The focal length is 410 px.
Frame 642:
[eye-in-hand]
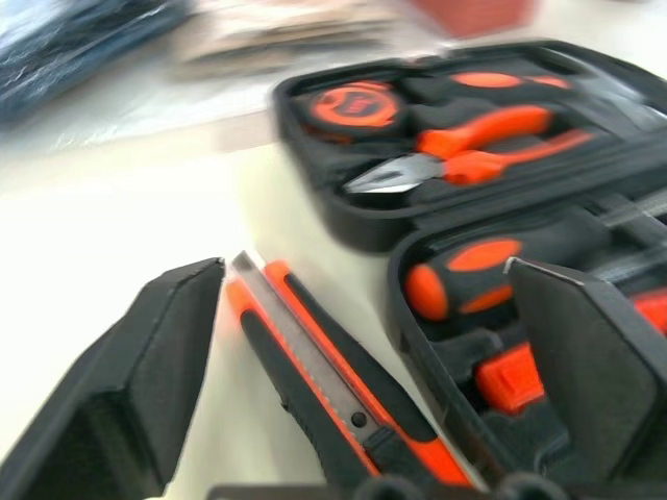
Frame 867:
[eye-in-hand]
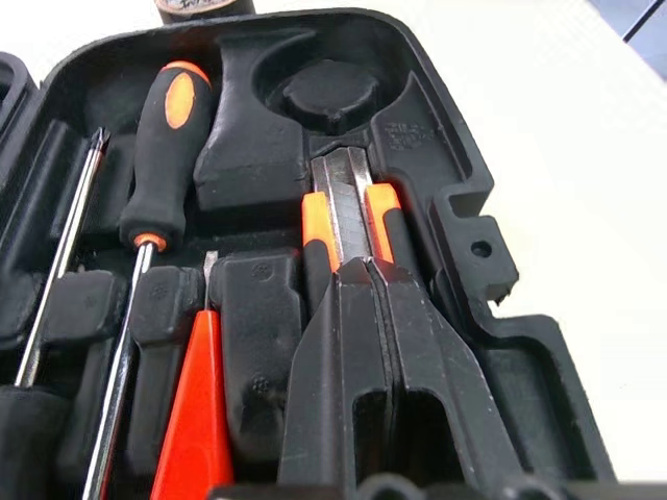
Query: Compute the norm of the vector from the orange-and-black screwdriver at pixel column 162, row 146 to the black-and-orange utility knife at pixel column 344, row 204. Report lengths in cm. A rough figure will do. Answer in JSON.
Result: {"answer_cm": 6}
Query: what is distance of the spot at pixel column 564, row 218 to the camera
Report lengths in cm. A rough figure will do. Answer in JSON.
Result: {"answer_cm": 14}
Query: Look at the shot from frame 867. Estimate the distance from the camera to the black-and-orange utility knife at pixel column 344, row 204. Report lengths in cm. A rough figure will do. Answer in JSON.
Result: {"answer_cm": 12}
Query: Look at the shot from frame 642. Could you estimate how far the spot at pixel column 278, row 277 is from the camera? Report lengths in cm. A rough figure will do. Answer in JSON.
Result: {"answer_cm": 17}
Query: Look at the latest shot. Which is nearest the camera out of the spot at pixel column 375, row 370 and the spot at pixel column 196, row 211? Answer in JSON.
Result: {"answer": "spot at pixel column 375, row 370"}
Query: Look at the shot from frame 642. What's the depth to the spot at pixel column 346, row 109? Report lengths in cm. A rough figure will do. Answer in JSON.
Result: {"answer_cm": 24}
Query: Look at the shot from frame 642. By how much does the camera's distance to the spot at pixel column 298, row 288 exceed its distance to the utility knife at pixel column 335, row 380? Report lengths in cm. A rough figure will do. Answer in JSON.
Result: {"answer_cm": 3}
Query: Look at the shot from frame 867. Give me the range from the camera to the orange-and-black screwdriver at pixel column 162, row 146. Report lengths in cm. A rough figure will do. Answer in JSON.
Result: {"answer_cm": 13}
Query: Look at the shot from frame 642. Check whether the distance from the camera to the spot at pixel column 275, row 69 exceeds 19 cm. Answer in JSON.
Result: {"answer": true}
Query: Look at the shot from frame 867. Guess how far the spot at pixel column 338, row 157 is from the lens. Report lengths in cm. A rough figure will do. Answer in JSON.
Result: {"answer_cm": 13}
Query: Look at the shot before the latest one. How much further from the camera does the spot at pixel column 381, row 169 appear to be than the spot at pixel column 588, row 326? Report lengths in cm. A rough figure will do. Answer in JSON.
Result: {"answer_cm": 14}
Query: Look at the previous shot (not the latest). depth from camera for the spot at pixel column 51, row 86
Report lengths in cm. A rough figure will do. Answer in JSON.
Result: {"answer_cm": 27}
